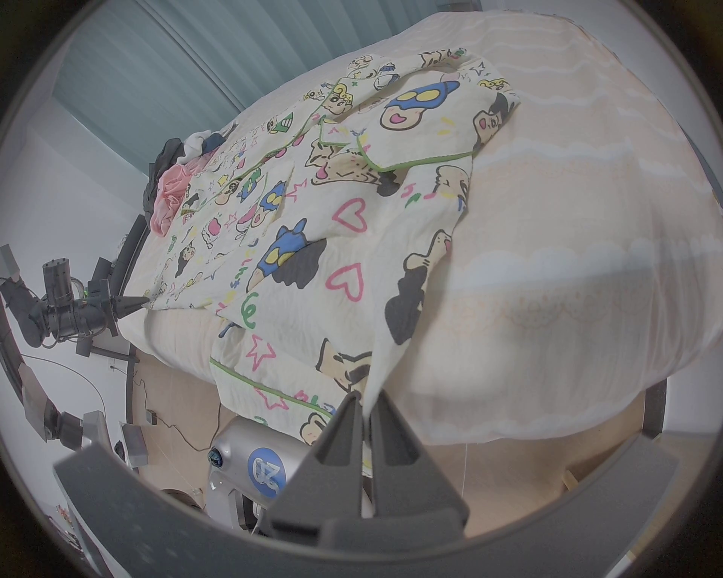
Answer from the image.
Straight-line distance, the spot at (419, 358) to the spot at (439, 417)? Measure in inches. -> 1.2 inches
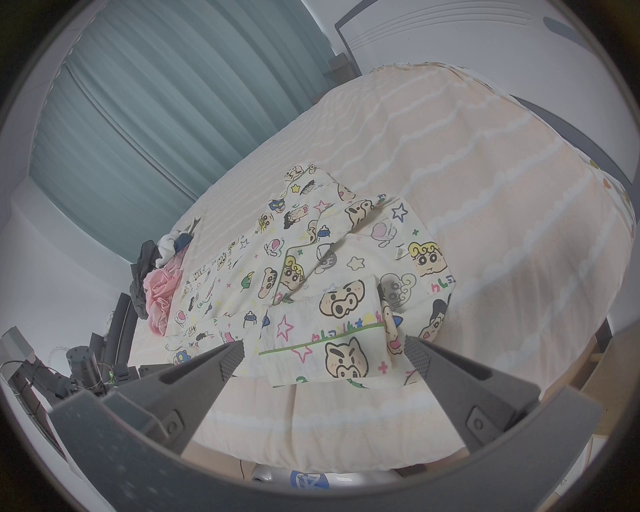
Straight-line distance, the spot at (190, 394) to the spot at (326, 314)? Measure in inches. -> 5.2 inches
